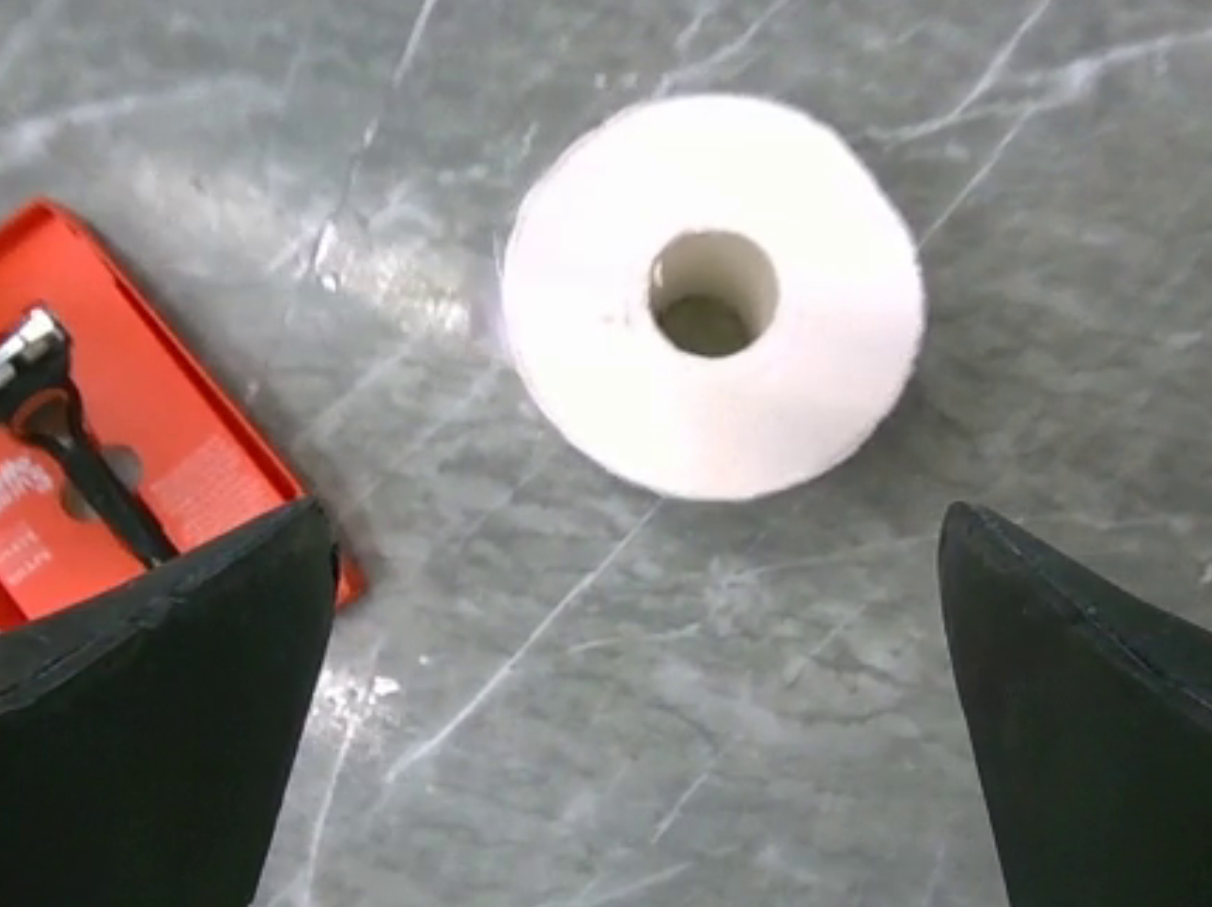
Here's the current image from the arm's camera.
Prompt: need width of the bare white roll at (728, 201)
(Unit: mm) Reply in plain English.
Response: The span of the bare white roll at (728, 201) from edge to edge is 107 millimeters.

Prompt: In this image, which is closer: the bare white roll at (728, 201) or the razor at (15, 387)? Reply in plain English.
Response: Of the bare white roll at (728, 201) and the razor at (15, 387), the lower depth value goes to the bare white roll.

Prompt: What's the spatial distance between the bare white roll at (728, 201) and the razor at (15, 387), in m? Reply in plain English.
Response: The vector from the bare white roll at (728, 201) to the razor at (15, 387) has a length of 0.254 meters.

